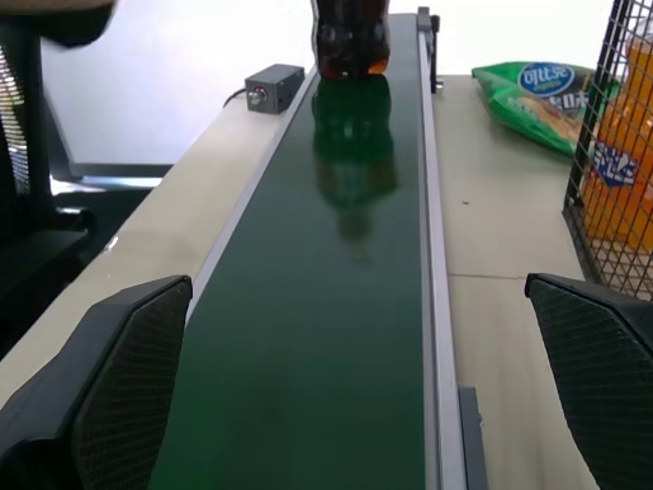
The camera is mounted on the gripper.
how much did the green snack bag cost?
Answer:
can't tell from the photo
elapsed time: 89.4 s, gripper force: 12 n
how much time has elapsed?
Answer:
the elapsed time is 89.4 s.
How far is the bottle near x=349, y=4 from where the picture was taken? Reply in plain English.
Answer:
Somewhere near 0.353 m.
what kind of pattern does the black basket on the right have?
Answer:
a criss-cross wire mesh
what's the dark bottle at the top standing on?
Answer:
a green conveyor belt
